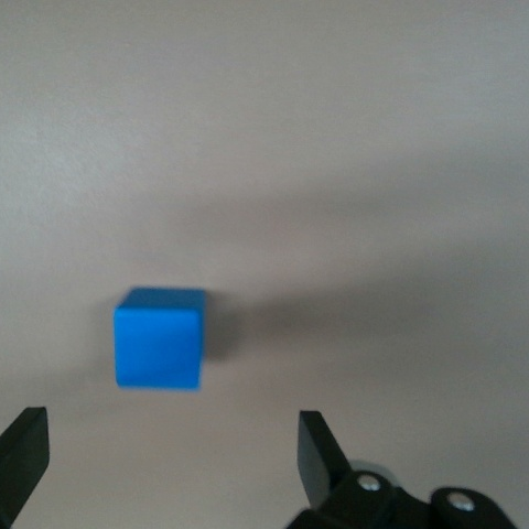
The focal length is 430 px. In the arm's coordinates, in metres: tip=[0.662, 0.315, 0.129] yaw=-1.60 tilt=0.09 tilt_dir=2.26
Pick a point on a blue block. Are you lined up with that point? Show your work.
Blue block: at (160, 322)
Going straight down, the gripper lands at: (195, 343)
Gap right in the picture ~ -0.019 m
Gap up in the picture ~ 0.013 m
Picture right, in the arm's axes = (cos(yaw), sin(yaw)) = (cos(-1.60), sin(-1.60)) = (-0.029, -1.000)
Picture up, in the arm's axes = (-sin(yaw), cos(yaw)) = (1.000, -0.029)
Move = gap right * picture right + gap up * picture up = -0.019 * (-0.029, -1.000) + 0.013 * (1.000, -0.029) = (0.014, 0.019) m
Goal = tip + move = (0.662, 0.315) + (0.014, 0.019) = (0.676, 0.334) m
Distance to move = sqrt(0.014**2 + 0.019**2) = 0.024 m
Lined up (within 0.02 m)? 0.024 >= 0.02, so no
